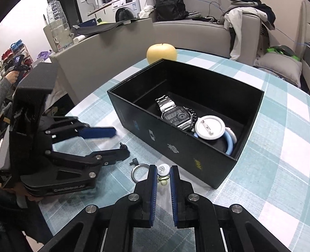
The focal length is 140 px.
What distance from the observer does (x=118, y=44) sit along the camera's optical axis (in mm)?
380

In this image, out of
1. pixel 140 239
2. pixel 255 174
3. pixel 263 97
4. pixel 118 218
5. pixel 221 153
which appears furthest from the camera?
pixel 263 97

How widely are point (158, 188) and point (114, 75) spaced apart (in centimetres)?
38.5

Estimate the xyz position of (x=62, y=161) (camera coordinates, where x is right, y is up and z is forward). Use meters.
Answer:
(-0.102, -0.037, 0.125)

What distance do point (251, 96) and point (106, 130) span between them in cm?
21.2

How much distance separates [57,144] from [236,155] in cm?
29.7

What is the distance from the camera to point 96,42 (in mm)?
329

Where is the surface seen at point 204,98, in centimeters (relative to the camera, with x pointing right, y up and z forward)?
(7.9, 4.6, 21.7)

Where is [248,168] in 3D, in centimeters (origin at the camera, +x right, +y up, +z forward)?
(12.0, -5.4, 14.6)

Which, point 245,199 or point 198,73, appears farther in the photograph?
point 198,73

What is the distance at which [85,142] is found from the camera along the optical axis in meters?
0.222

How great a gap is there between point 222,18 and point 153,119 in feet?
4.387

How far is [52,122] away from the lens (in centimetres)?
16.6

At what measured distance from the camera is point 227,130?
171mm

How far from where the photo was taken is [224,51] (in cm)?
102.4

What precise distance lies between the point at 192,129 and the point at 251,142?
0.094 m

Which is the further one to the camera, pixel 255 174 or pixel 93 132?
pixel 93 132

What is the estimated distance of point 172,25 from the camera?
117.6 centimetres

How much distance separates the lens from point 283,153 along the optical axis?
14.3 cm

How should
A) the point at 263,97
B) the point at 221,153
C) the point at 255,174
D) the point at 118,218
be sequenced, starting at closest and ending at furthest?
the point at 118,218 → the point at 221,153 → the point at 255,174 → the point at 263,97

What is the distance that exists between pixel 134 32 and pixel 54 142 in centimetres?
41.4

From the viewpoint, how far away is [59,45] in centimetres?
31.9
